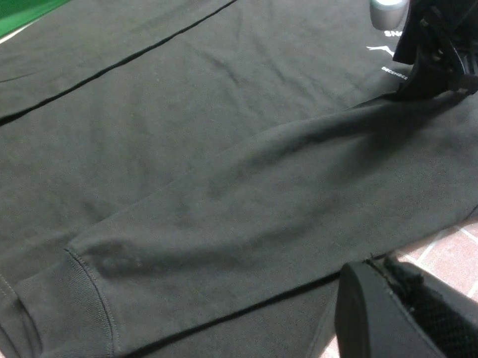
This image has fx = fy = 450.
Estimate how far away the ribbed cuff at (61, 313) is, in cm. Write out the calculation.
Actual size ≈ 5.2 cm
Edges: (33, 323), (101, 300)
Size in pixels = √((101 - 33)² + (323 - 300)²) = 72 px
Distance = focal length · actual size / size in pixels = 450 · 5.2 / 72 = 32.5 cm
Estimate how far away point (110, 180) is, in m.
0.414
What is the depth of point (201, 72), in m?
0.490
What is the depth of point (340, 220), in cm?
36.9
